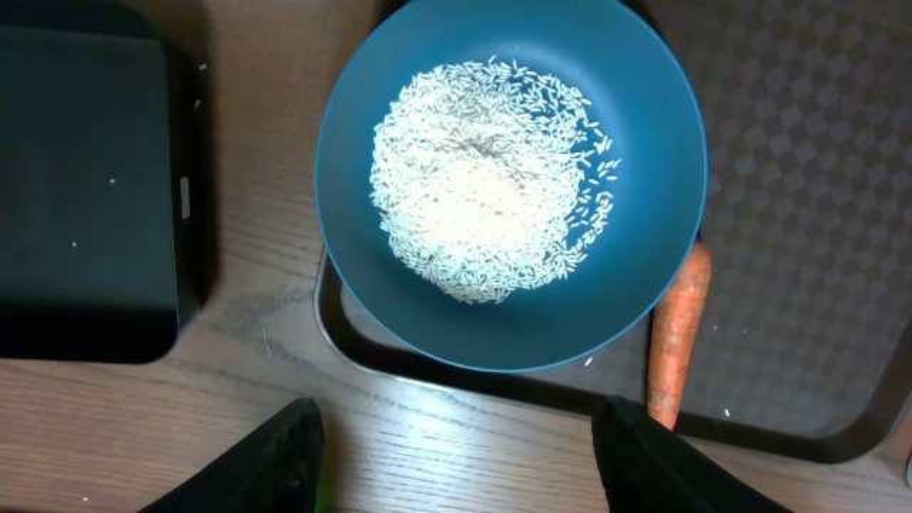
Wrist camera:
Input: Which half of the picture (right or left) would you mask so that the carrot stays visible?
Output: left
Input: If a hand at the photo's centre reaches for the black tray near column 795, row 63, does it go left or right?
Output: right
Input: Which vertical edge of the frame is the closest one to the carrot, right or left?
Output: right
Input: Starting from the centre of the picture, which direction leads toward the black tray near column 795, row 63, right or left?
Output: right
